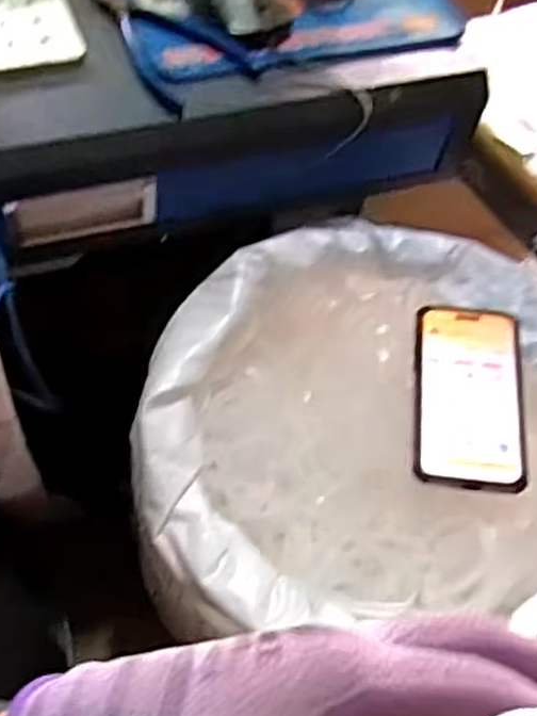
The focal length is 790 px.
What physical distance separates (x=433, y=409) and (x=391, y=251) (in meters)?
0.136

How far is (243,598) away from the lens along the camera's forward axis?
548mm

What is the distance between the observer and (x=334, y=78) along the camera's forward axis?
23.56 inches

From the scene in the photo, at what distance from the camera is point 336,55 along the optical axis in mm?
614

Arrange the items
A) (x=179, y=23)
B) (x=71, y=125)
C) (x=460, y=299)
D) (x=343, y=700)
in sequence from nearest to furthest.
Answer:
(x=343, y=700) → (x=71, y=125) → (x=179, y=23) → (x=460, y=299)

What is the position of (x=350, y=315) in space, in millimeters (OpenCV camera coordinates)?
(69, -35, 693)

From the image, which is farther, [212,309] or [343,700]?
[212,309]

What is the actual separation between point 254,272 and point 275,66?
0.486 feet

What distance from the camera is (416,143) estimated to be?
667mm

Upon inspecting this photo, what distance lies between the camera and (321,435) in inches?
24.57

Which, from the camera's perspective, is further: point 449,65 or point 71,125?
point 449,65

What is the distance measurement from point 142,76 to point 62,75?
5.6 cm

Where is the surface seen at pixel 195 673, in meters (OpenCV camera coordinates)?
(-0.022, 0.095, 0.230)

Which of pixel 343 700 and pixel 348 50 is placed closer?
pixel 343 700

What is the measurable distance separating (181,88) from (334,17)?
6.47 inches

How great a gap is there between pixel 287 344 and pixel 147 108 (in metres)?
0.228

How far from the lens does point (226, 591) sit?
1.798ft

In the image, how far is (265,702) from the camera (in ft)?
0.712

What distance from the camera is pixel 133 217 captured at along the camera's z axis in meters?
0.589

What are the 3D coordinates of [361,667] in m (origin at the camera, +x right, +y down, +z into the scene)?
(0.027, 0.088, 0.223)

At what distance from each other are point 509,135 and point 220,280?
28.1 cm

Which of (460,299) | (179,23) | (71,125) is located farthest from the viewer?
(460,299)

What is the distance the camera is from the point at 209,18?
23.86 inches
